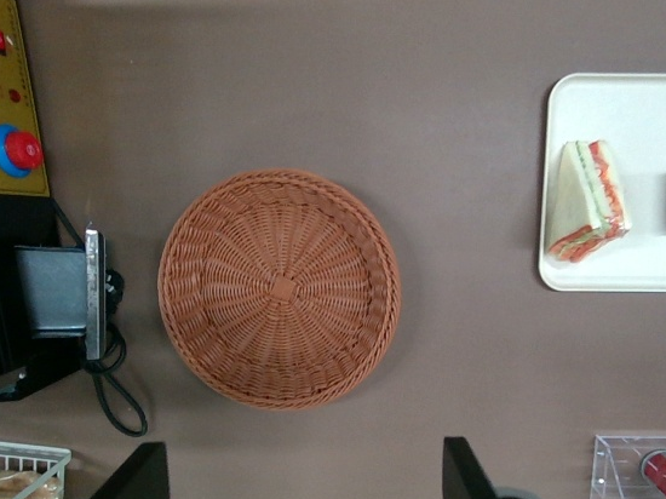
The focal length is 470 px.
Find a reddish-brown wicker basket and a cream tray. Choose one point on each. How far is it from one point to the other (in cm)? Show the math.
Reddish-brown wicker basket: pixel (280, 287), depth ≈ 60.4 cm
Cream tray: pixel (658, 124), depth ≈ 57.7 cm
Offset across the image ≈ 51.3 cm
Depth offset = 60.4 − 57.7 = 2.7 cm
Distance = √(offset across the image² + depth offset²) = √(51.3² + 2.7²) = 51.4 cm
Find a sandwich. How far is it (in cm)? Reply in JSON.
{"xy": [589, 200], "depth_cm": 51.1}
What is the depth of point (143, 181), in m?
0.599
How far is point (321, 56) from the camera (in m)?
0.573
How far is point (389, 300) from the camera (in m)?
0.559
